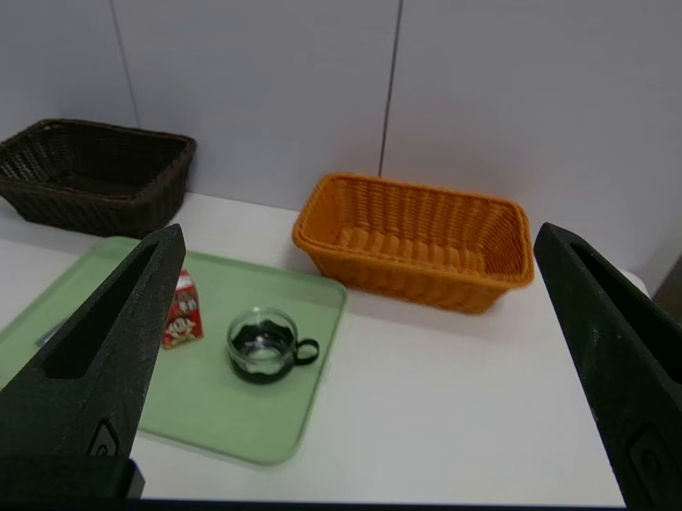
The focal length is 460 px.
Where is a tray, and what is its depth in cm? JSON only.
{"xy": [237, 417], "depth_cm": 46.8}
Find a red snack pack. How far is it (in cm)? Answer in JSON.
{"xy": [183, 331], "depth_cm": 52.6}
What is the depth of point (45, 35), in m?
0.70
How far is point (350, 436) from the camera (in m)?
0.46
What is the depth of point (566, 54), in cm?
52.8
